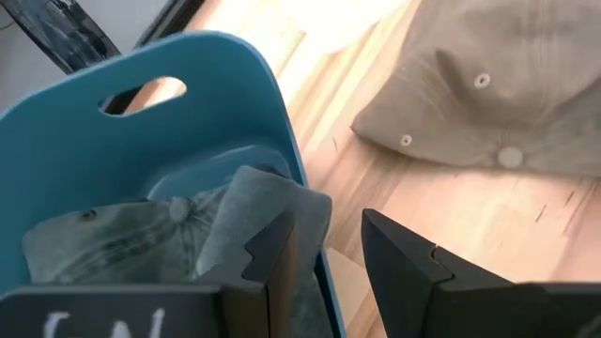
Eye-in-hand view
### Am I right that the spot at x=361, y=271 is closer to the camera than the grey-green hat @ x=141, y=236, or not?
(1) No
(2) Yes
1

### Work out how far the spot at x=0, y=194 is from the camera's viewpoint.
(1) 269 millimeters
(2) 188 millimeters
2

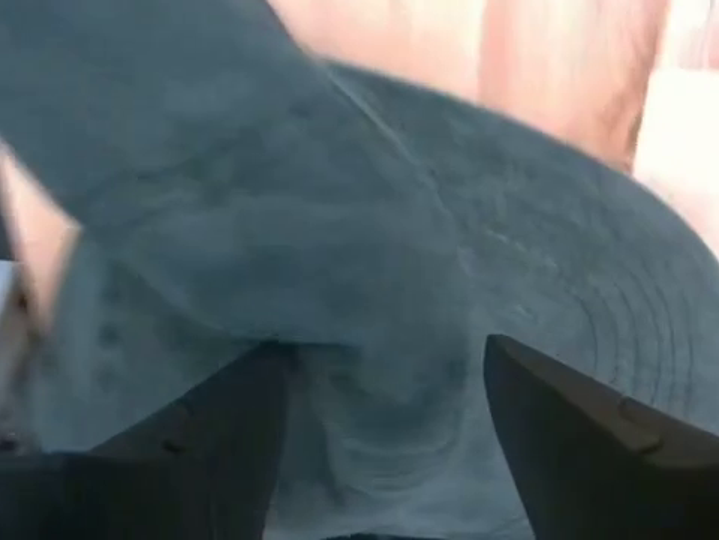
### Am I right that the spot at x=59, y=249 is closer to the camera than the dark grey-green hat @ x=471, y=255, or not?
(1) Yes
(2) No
2

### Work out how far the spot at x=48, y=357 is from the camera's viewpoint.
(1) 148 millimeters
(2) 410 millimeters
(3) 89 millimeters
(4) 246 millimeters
1

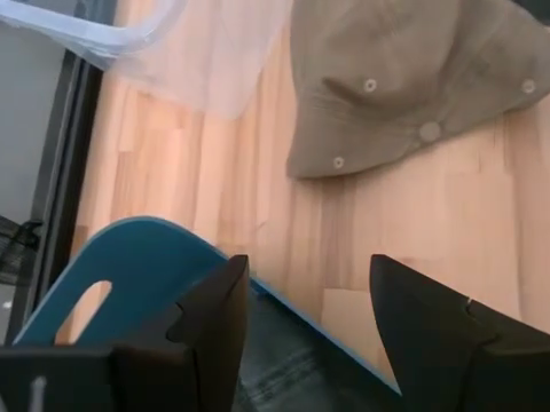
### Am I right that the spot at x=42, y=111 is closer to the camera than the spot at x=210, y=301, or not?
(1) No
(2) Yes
1

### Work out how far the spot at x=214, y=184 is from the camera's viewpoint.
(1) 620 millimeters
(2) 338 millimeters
2

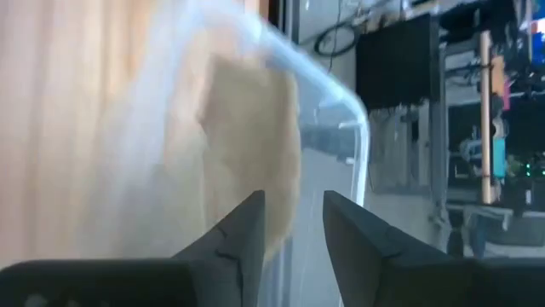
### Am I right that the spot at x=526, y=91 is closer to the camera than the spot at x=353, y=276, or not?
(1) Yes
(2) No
2

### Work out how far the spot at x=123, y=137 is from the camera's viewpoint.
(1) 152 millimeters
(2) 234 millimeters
2

